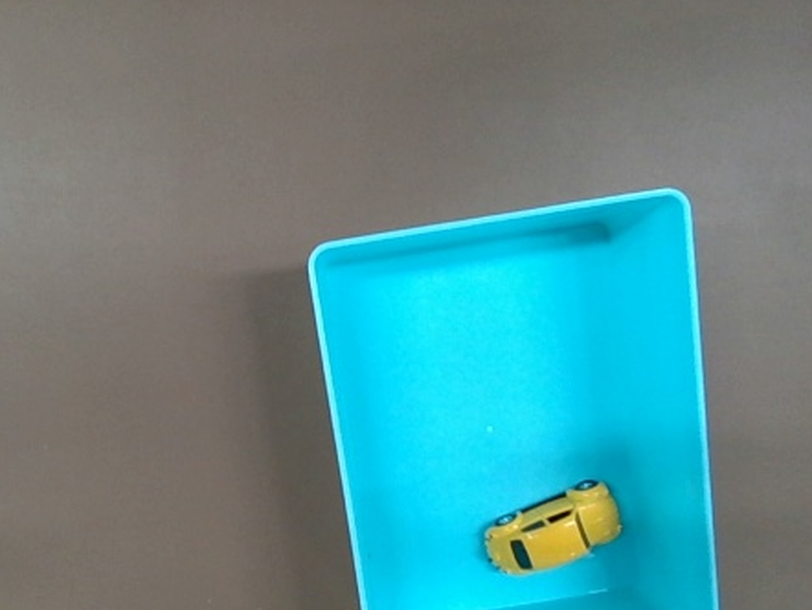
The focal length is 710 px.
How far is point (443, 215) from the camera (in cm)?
54.0
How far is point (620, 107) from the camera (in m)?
0.53
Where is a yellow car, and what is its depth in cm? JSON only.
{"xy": [555, 530], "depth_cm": 53.9}
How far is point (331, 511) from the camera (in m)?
0.57
